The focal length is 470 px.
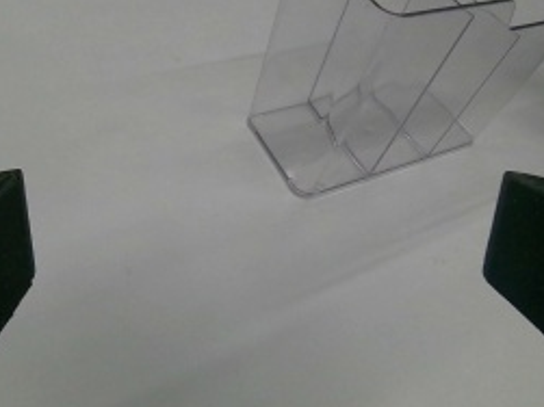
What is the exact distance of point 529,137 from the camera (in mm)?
301

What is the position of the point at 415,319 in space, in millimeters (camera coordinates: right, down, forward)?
(60, 49, 207)

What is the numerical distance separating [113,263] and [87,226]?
2.1 centimetres

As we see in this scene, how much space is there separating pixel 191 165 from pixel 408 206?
11.0 centimetres

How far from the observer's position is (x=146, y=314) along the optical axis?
0.589 ft

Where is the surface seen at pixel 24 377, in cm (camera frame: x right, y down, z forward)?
(-8.5, 6.0, 15.6)

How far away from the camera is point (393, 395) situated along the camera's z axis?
0.610ft

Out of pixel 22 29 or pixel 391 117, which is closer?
pixel 391 117

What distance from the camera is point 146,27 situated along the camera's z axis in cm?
28.2

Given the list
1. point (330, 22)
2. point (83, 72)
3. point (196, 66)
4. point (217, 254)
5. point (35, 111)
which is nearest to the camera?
point (330, 22)

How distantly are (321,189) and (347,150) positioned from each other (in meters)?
0.029

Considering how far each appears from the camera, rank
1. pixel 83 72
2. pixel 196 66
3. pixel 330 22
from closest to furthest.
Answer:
pixel 330 22 < pixel 83 72 < pixel 196 66

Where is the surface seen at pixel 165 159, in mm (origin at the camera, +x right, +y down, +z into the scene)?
(-52, -22, 226)

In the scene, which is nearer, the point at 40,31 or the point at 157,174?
the point at 157,174

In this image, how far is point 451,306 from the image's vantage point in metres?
0.216

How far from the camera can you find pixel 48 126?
220mm

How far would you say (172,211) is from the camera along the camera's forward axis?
20.9 centimetres

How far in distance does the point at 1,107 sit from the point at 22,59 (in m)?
0.038

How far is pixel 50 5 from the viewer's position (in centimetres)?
27.3

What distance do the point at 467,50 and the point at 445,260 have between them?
0.314ft

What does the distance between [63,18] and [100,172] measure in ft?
0.399

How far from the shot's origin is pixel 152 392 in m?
0.164
